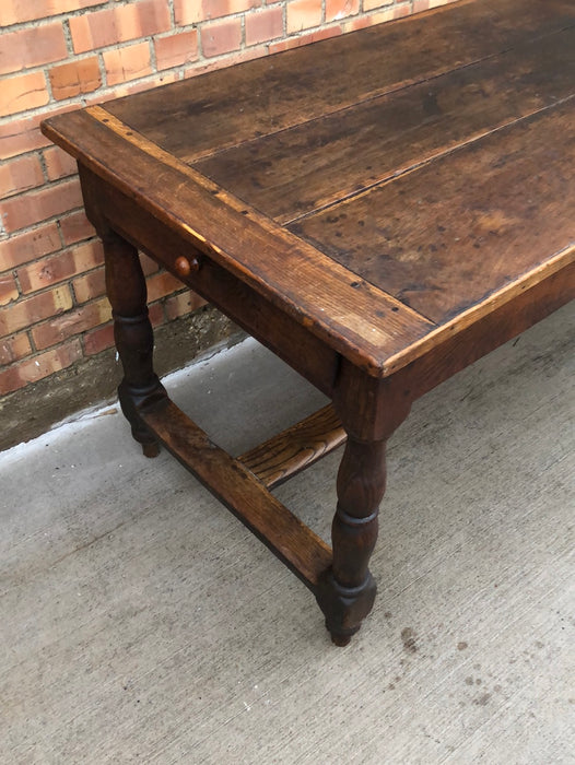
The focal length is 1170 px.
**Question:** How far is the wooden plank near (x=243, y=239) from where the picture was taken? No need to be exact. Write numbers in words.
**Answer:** One hundred ninety-nine centimetres.

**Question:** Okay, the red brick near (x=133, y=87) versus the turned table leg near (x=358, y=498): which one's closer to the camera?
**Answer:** The turned table leg.

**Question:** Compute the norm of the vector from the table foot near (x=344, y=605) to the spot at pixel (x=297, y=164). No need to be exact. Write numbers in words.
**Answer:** Eighty-five centimetres.

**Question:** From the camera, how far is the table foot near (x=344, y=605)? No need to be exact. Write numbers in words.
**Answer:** Two hundred twenty-eight centimetres.

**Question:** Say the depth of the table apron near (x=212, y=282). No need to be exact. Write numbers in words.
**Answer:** Two hundred twelve centimetres.

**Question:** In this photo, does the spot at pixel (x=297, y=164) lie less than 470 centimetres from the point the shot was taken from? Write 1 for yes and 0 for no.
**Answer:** 1

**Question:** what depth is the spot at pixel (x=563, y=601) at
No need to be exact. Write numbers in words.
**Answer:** Two hundred fifty-one centimetres.

